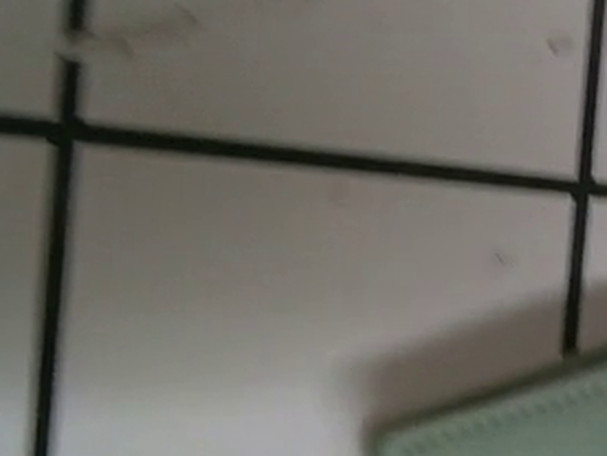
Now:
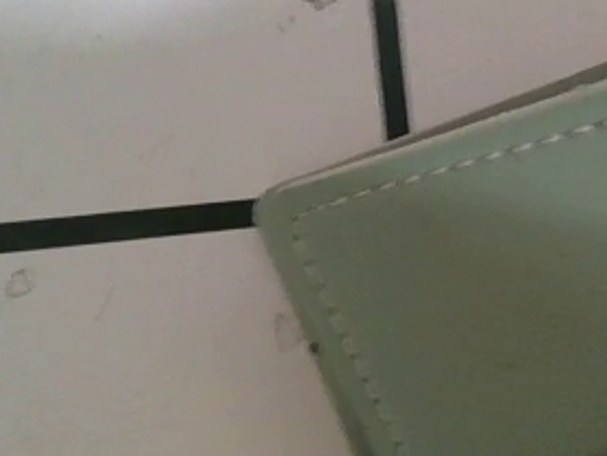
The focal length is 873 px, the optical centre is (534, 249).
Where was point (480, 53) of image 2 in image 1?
out of view
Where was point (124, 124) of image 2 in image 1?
[415, 107]
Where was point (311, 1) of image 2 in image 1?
[545, 50]
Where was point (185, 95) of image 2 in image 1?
[456, 96]
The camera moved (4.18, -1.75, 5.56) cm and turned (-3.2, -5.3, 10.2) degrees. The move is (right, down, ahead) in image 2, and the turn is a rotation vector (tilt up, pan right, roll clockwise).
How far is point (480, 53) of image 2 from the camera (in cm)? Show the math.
Same point in image 1: out of view, so can't triangulate
Depth ≈ 12.9 cm
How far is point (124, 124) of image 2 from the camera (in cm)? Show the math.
Same point in image 1: (415, 107)
Lens distortion: small
Corrected for the turn = (415, 107) rotated by (3.2, 5.3, -10.2) degrees = (468, 75)
Disparity in x = 468 - 124 = 344 px
Pixels from centre = 468 - 534 = -66 px
Depth = (focal length · move right - pixels from centre · move ahead) / disparity = (873 · 4.18 - (-66) · 5.56) / 344 = (3649.14 - (-366.96)) / 344 = 4016.1 / 344 = 11.7 cm
